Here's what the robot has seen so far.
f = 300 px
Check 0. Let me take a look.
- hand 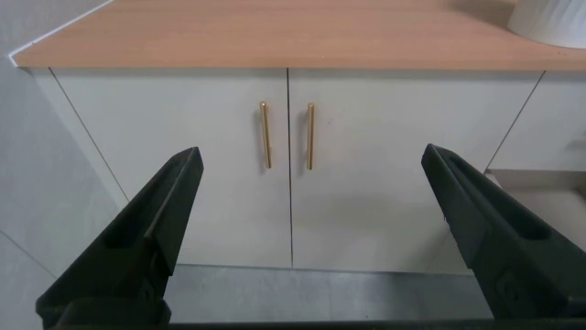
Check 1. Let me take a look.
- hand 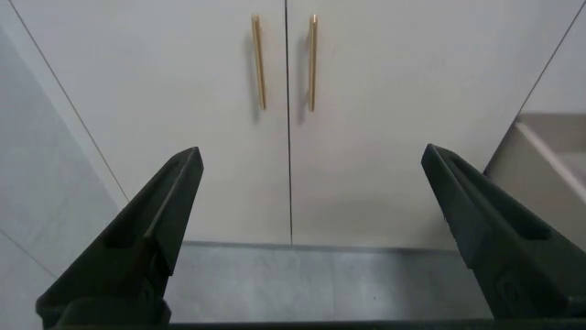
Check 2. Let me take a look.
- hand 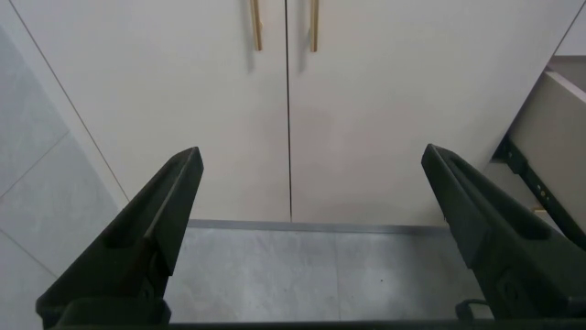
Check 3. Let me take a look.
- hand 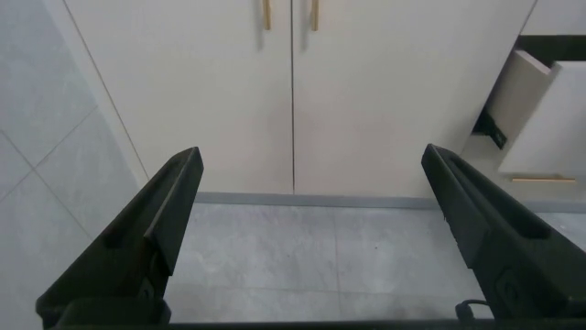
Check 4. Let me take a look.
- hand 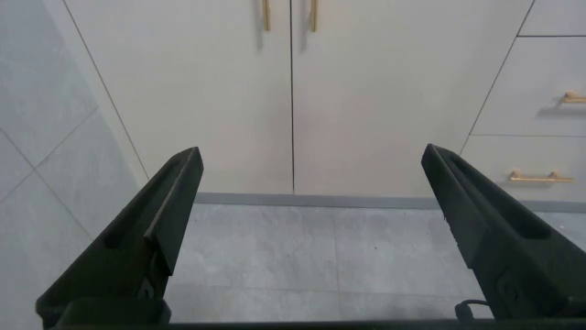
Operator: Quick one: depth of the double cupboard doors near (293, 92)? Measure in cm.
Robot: 64 cm.
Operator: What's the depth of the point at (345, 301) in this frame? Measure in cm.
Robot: 75 cm.
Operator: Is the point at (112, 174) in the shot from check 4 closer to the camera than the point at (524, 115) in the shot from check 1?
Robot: No.
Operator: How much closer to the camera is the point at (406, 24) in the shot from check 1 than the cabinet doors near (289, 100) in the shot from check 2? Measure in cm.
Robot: 11 cm.
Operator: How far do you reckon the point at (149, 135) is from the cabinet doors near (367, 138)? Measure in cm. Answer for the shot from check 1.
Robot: 44 cm.
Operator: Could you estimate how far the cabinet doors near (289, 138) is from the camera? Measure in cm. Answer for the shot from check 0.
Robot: 59 cm.
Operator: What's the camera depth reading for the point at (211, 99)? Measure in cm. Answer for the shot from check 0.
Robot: 53 cm.
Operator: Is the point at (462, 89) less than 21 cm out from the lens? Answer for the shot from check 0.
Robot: No.
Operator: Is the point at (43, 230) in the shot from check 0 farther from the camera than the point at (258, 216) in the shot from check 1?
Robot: No.
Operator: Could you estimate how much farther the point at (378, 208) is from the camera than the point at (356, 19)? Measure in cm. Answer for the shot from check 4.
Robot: 42 cm.
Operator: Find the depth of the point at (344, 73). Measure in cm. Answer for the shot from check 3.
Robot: 61 cm.
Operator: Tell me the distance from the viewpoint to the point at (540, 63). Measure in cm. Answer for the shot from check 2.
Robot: 47 cm.
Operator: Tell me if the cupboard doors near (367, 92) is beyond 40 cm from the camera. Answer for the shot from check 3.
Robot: Yes.
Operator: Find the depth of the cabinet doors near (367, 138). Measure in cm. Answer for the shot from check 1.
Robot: 58 cm.
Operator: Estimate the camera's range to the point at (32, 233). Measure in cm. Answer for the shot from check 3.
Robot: 52 cm.
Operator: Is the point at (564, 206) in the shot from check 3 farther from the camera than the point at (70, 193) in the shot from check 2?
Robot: Yes.
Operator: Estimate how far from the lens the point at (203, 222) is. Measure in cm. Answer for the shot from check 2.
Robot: 89 cm.
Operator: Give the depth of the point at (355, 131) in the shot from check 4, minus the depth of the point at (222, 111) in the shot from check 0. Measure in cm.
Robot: 16 cm.
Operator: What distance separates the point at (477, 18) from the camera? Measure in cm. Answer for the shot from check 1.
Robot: 42 cm.
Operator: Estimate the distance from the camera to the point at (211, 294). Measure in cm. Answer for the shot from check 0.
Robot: 101 cm.
